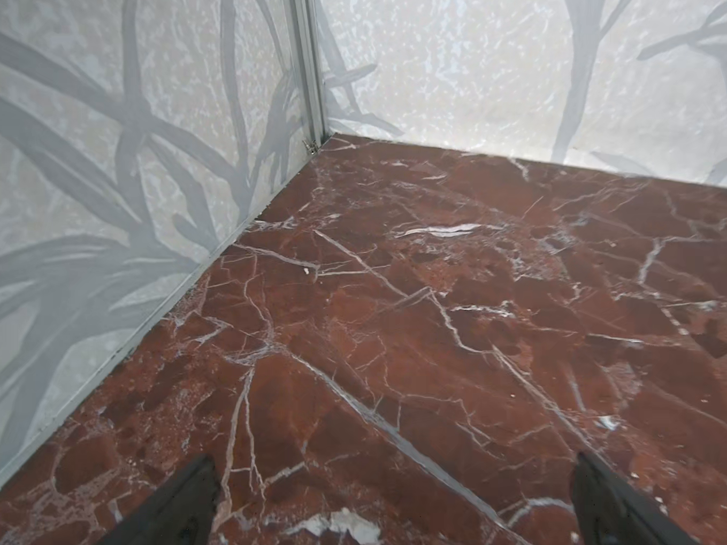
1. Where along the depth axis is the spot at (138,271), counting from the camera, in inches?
15.3
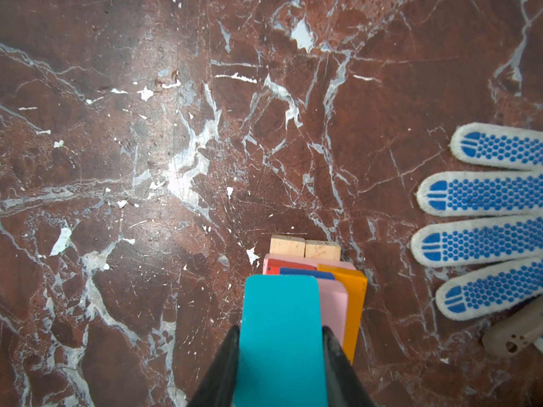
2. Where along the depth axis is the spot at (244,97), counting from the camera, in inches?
6.8
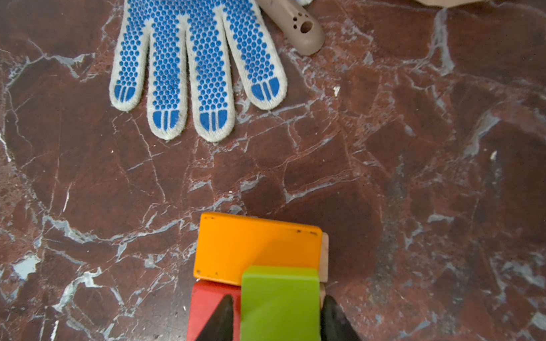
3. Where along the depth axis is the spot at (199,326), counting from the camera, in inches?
4.0
